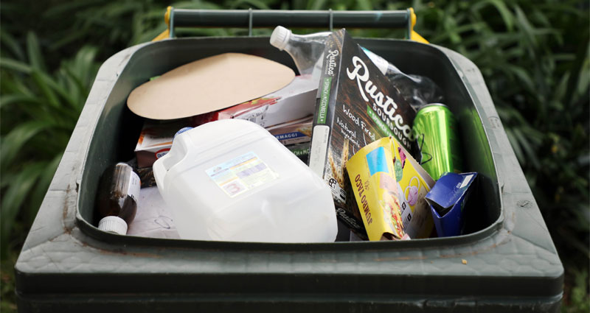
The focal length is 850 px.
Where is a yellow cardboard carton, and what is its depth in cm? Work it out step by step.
Position in the image: (390, 191)
Edges: (371, 143), (409, 237)
Span in the image = sqrt((409 - 371)^2 + (237 - 143)^2) = 101 px
True span ≈ 12.5 cm
Distance from the camera = focal length * true span / span in the image = 850 * 12.5 / 101 = 105.2 cm
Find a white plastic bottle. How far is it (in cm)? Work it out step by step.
Position in the image: (242, 187)
Edges: (156, 160), (335, 218)
Span in the image = sqrt((335 - 156)^2 + (218 - 160)^2) = 188 px
True span ≈ 21.4 cm
Distance from the camera = focal length * true span / span in the image = 850 * 21.4 / 188 = 96.8 cm
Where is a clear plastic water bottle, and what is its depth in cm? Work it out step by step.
Position in the image: (313, 65)
Edges: (271, 36), (443, 98)
Span in the image = sqrt((443 - 271)^2 + (98 - 36)^2) = 183 px
True span ≈ 28.2 cm
Distance from the camera = focal length * true span / span in the image = 850 * 28.2 / 183 = 131.0 cm
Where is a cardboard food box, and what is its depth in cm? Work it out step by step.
Position in the image: (353, 118)
Edges: (346, 224), (358, 44)
Span in the image = sqrt((358 - 346)^2 + (224 - 44)^2) = 180 px
True span ≈ 24.2 cm
Distance from the camera = focal length * true span / span in the image = 850 * 24.2 / 180 = 114.3 cm
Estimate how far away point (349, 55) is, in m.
1.17
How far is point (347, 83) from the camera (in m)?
1.15
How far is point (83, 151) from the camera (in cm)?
104.6
